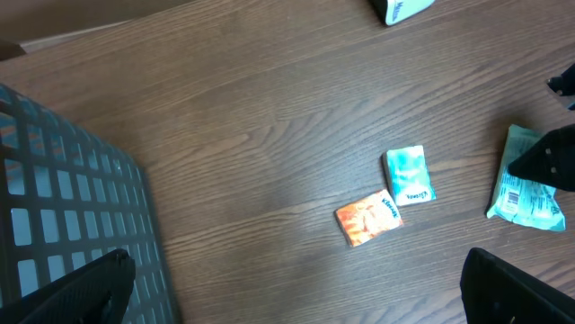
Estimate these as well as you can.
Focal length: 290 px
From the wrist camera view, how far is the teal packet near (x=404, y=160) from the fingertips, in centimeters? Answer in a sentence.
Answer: Right now, the teal packet near (x=404, y=160) is 32.9 centimetres from the gripper tips.
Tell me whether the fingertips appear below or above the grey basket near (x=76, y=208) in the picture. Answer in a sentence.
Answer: In the picture, the fingertips are below the grey basket near (x=76, y=208).
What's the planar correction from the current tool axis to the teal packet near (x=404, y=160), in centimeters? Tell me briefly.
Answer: It's 15.3 centimetres to the right and 9.4 centimetres down.
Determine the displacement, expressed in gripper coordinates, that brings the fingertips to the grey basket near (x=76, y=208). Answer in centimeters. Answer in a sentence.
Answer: Shift 18.5 centimetres to the left, 7.5 centimetres down and 13.9 centimetres forward.
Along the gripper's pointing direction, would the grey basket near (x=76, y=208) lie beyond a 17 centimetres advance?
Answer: No
